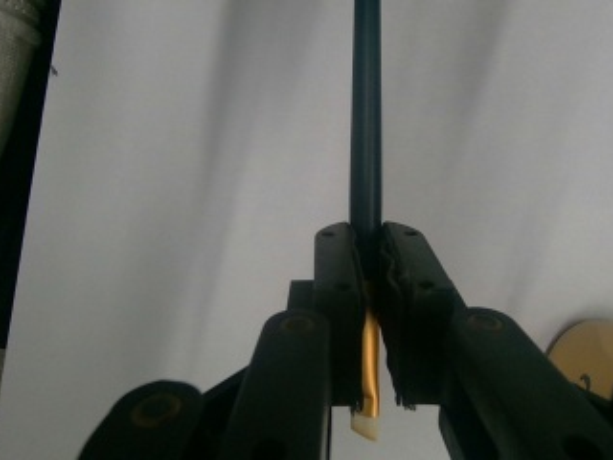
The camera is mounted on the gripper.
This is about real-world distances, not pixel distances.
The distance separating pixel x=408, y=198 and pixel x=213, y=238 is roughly 3.7 inches.
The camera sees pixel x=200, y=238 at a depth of 7.7 inches.
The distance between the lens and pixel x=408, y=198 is 7.8 inches.
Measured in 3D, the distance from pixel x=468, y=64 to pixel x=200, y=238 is 5.8 inches.
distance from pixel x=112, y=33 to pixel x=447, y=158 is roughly 6.1 inches
